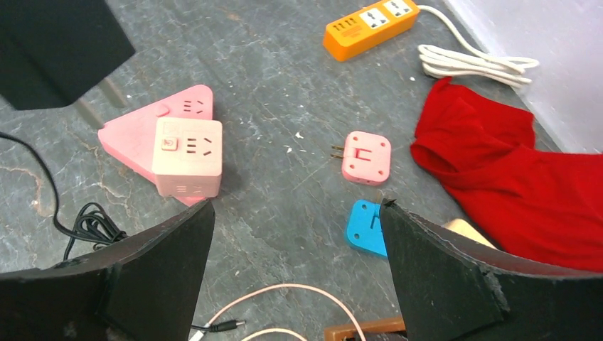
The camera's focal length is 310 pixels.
> If someone blew on the pink socket block seen at (188,157) from the side facing away from the middle of the photo, which way would it drift in the image, right or left?
A: right
B: left
A
> In the camera image, the flat pink triangle socket seen at (136,131) is absent from which side of the small blue adapter seen at (364,229): left or right?
A: left
B: right
B
> Which would survive longer if the image were gradually cropped from the left: the pink socket block seen at (188,157) or the small blue adapter seen at (364,229)?
A: the pink socket block
B: the small blue adapter
B
> If this photo were mirrored by mistake, on which side of the orange power strip seen at (370,21) would the flat pink triangle socket seen at (136,131) appear, left or right?
A: right
B: left
A
